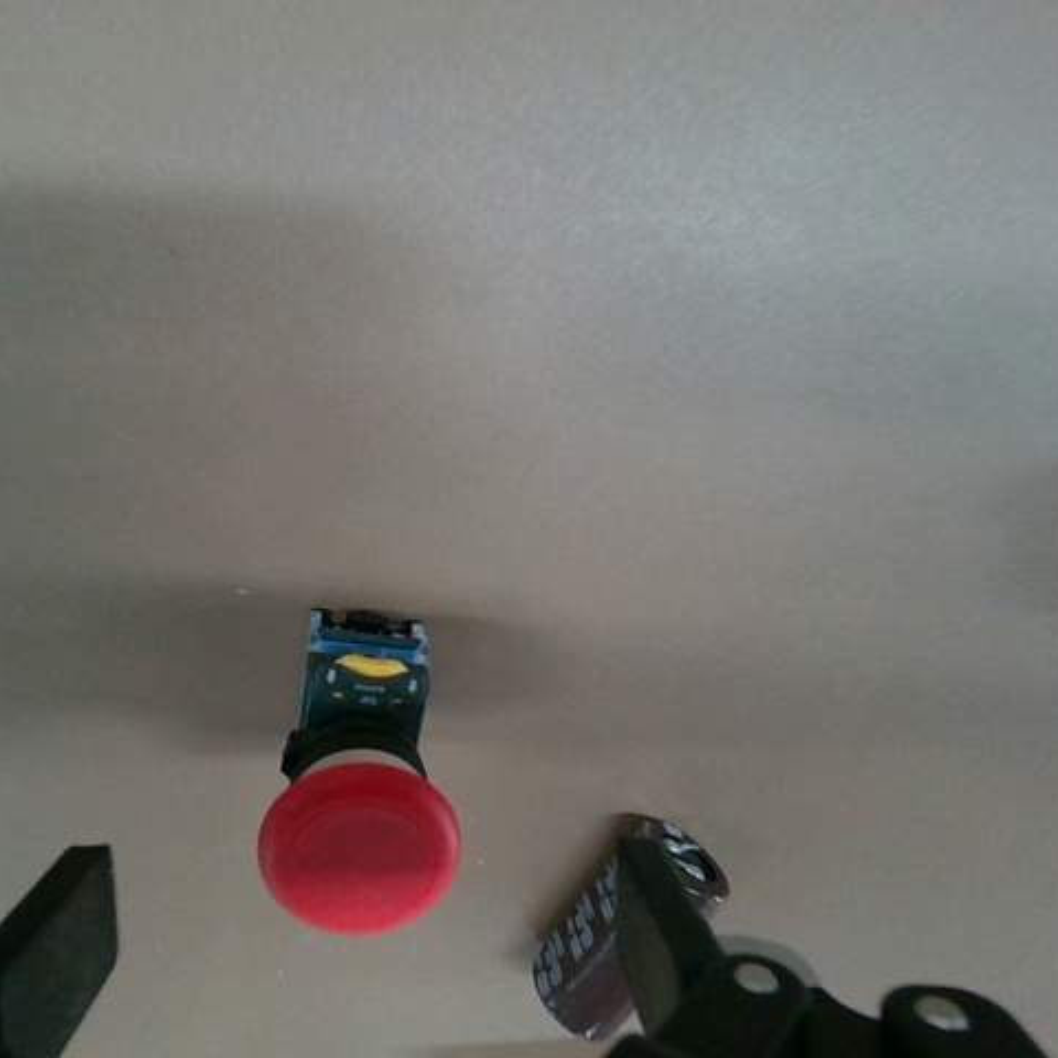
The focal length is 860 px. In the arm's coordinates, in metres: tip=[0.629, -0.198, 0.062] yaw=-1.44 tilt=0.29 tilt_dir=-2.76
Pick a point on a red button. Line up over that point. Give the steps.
Red button: at (355, 847)
Where the gripper would land: (369, 861)
Gap right in the picture ≈ -0.003 m
Gap up in the picture ≈ 0.009 m
Picture right, in the arm's axes = (cos(yaw), sin(yaw)) = (cos(-1.44), sin(-1.44)) = (0.130, -0.991)
Picture up, in the arm's axes = (-sin(yaw), cos(yaw)) = (0.991, 0.130)
Move = gap right * picture right + gap up * picture up = -0.003 * (0.130, -0.991) + 0.009 * (0.991, 0.130) = (0.009, 0.004) m
Goal = tip + move = (0.629, -0.198) + (0.009, 0.004) = (0.638, -0.194) m
Length of the move = sqrt(0.009^2 + 0.004^2) = 0.010 m
Lined up before moving (within 0.02 m)? 0.010 < 0.02, so yes
